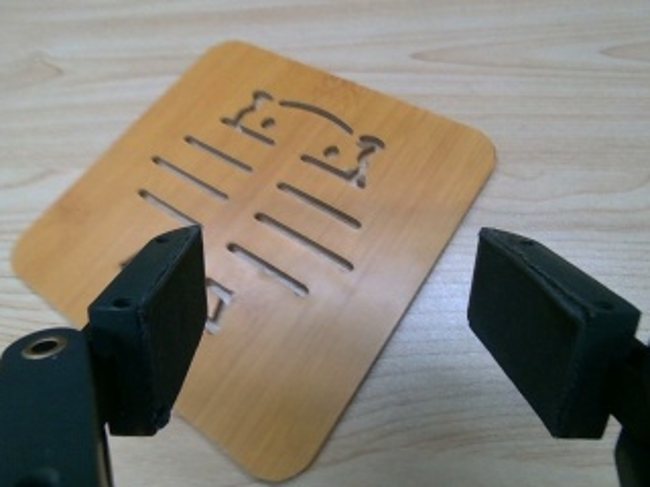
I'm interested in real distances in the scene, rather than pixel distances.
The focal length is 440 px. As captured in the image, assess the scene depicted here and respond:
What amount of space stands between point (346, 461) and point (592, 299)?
0.084m

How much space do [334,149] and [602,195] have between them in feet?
0.313

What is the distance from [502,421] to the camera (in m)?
0.127

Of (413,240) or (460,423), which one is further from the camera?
(413,240)

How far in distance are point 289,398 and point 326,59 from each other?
0.482ft

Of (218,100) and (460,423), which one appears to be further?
(218,100)

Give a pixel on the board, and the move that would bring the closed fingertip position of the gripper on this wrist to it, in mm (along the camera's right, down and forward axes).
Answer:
[279,222], offset (-20, -14, 48)

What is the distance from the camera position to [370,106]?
0.181 m

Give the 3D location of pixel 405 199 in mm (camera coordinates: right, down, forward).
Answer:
(29, -16, 160)

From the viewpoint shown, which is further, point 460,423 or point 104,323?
point 460,423

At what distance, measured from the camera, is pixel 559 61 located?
186 millimetres

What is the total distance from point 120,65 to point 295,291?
0.153 metres

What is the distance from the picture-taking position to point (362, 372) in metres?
0.135

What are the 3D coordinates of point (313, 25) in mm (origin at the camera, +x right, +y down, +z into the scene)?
(-6, -105, 212)

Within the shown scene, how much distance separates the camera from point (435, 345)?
0.138 metres

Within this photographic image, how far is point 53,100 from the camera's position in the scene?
207 millimetres

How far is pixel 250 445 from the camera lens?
12.8cm

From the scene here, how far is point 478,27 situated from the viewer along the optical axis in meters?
0.200
